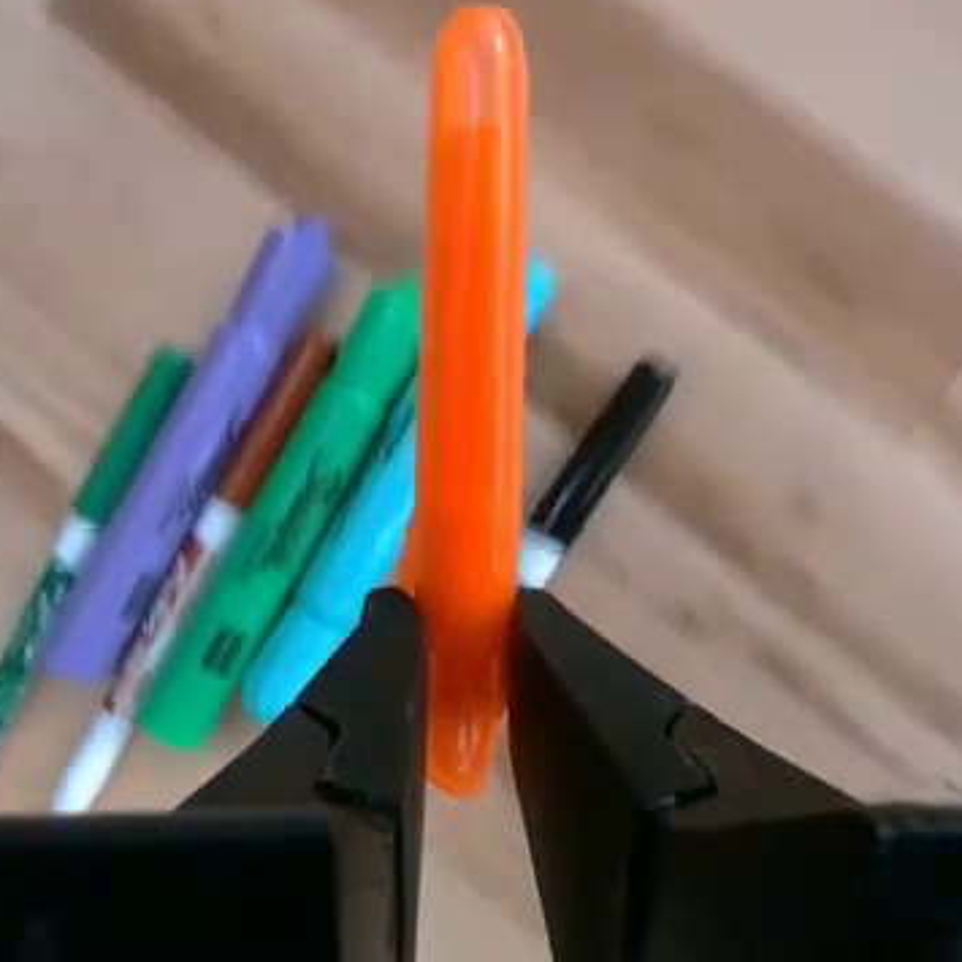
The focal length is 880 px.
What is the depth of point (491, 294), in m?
0.09
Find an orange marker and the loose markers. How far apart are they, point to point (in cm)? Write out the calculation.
Orange marker: at (472, 310), depth ≈ 9.3 cm
Loose markers: at (264, 529), depth ≈ 20.1 cm
Gap across the image ≈ 4.7 cm
Depth gap = 20.1 − 9.3 = 10.8 cm
Total distance = √(gap across the image² + depth gap²) = √(4.7² + 10.8²) = 11.8 cm
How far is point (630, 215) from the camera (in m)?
0.20
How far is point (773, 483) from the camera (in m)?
0.20
